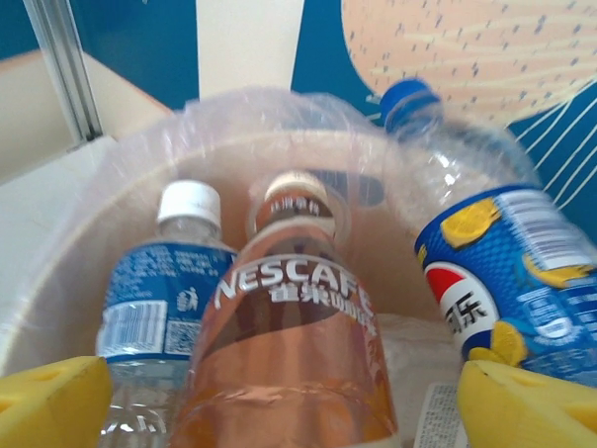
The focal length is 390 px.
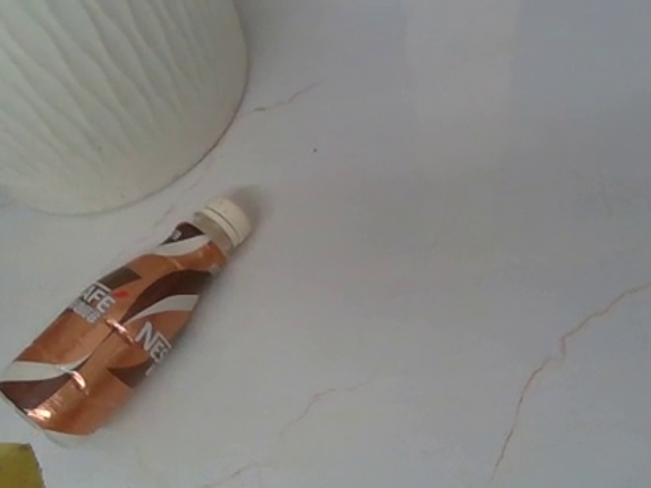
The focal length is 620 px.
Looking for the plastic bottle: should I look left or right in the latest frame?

Left

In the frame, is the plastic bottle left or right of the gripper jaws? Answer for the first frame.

Right

